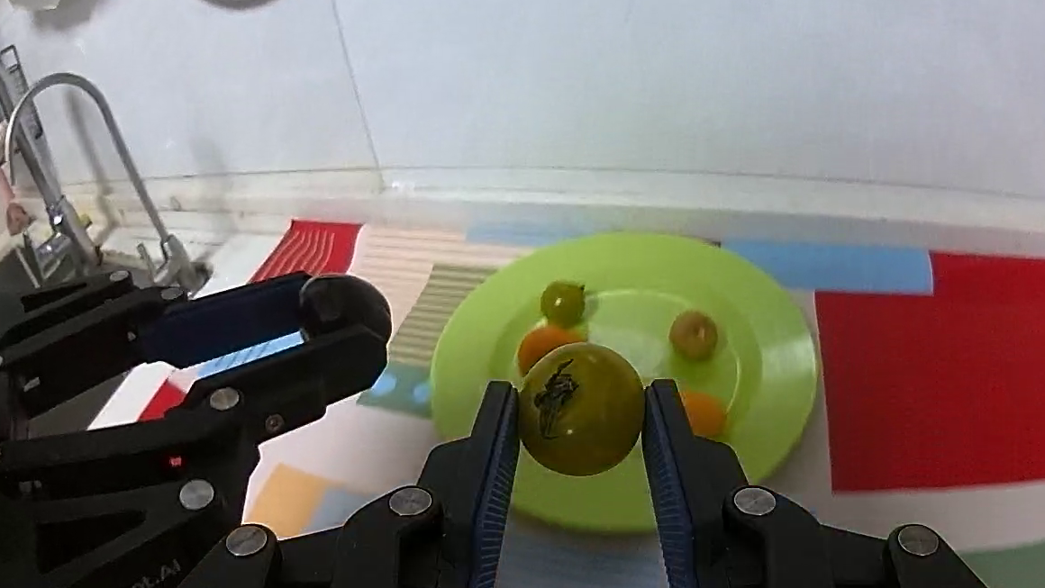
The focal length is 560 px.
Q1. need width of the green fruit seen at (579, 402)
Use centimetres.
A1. Around 2.6 cm

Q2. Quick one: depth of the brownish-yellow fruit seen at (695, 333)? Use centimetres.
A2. Around 30.2 cm

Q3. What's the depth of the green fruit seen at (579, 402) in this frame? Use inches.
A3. Around 4.3 in

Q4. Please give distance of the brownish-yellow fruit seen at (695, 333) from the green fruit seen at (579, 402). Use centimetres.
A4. Around 20.3 cm

